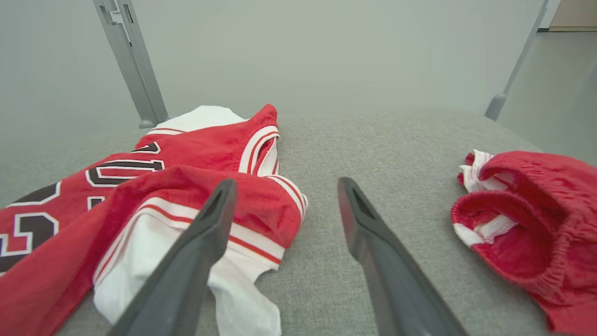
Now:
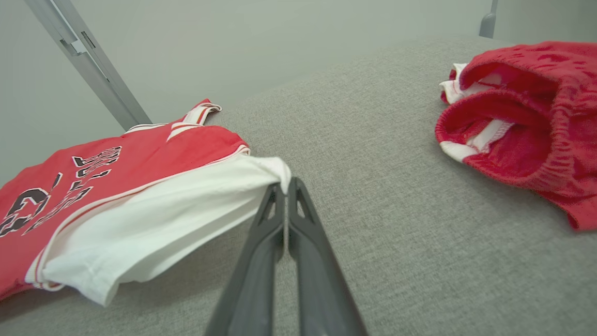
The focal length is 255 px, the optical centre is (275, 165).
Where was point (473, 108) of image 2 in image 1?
[488, 202]
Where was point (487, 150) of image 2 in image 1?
[491, 241]
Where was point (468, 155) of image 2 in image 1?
[476, 242]
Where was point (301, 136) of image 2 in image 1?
[326, 177]
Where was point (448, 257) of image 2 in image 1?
hidden
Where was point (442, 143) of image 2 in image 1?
[455, 225]
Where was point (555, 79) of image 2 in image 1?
[567, 209]
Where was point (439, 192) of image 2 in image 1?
[445, 268]
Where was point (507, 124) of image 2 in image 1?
[512, 222]
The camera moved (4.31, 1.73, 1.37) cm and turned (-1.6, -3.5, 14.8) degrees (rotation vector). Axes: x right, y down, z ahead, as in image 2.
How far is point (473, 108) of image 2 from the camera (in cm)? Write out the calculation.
Same point in image 1: (488, 202)
Lens distortion: small
Without the rotation = (488, 202) rotated by (1.6, 3.5, -14.8) degrees = (517, 136)
Shift in x = 517 - 473 = 44 px
Pixels from centre = 517 - 275 = 242 px
Depth = (focal length * move right - pixels from centre * move ahead) / shift = (255 * 4.31 - 242 * 1.37) / 44 = (1099.05 - 331.54) / 44 = 767.51 / 44 = 17.4 cm
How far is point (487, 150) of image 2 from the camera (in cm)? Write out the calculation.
Same point in image 1: (491, 241)
Lens distortion: too large to triangulate
Depth by eye: about 16.0 cm
